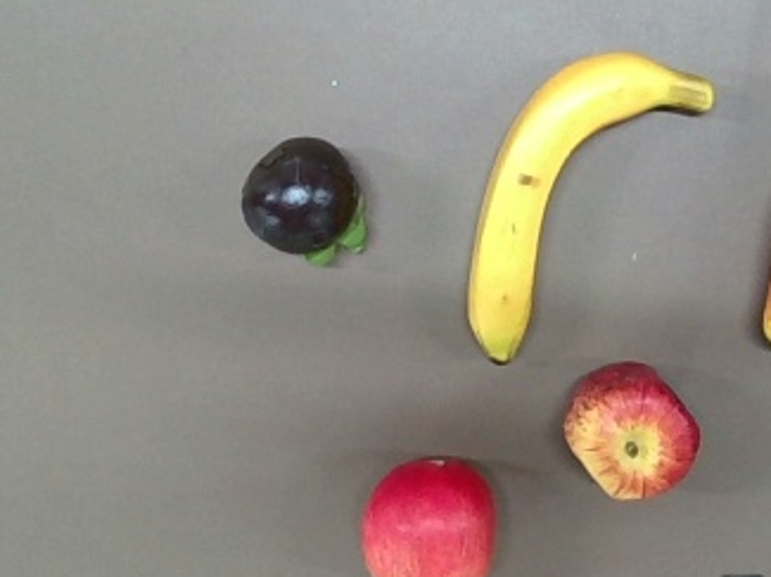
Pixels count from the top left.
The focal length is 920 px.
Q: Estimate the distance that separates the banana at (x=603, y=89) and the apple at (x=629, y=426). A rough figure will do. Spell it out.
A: seven inches
